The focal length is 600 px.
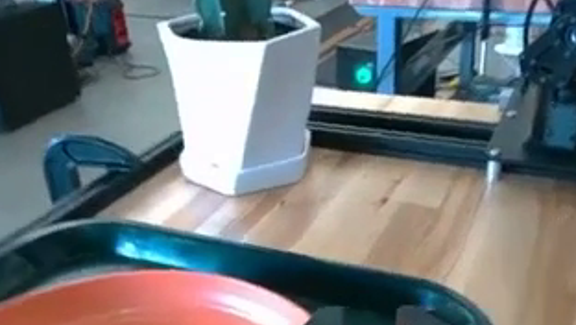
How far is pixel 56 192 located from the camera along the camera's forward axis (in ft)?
1.944

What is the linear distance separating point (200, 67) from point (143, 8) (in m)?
5.573

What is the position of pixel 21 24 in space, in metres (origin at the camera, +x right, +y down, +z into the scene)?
(-1.477, -0.752, 3.510)

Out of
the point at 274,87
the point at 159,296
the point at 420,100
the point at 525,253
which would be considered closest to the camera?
the point at 159,296

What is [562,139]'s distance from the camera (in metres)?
0.528

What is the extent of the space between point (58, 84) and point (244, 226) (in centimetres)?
354.1

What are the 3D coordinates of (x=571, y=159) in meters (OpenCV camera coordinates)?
(0.252, -0.002, 0.520)

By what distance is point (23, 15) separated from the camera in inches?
138.09

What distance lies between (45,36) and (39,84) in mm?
277

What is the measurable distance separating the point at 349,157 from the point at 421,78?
4.952 ft

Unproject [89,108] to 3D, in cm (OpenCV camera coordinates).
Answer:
(-120.6, -32.1, 378.8)

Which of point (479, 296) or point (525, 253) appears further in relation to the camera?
point (525, 253)

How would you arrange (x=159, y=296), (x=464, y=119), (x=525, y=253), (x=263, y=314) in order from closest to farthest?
(x=263, y=314)
(x=159, y=296)
(x=525, y=253)
(x=464, y=119)

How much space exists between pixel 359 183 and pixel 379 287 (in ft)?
0.631

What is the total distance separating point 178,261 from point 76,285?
83 mm

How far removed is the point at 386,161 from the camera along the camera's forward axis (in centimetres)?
59.6

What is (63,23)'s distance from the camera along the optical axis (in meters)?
3.746

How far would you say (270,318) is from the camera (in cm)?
32.8

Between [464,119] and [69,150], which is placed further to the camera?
[464,119]

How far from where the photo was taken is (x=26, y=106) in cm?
356.4

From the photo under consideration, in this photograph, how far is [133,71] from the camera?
447.0 cm

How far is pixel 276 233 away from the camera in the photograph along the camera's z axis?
48.3cm

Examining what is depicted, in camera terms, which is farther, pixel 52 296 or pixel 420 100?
pixel 420 100
